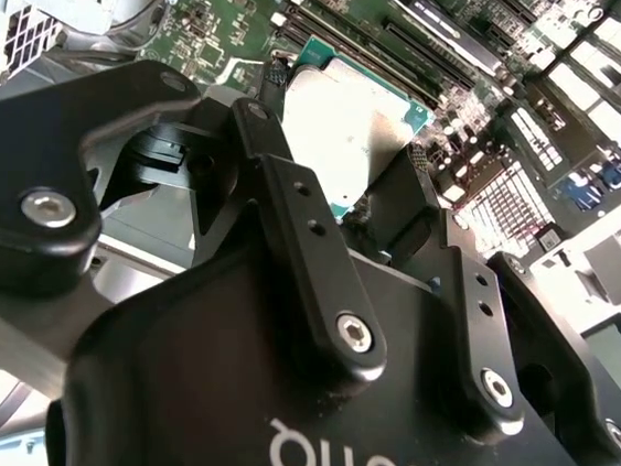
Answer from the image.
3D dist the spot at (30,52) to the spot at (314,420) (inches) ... 14.5
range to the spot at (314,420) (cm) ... 6.4
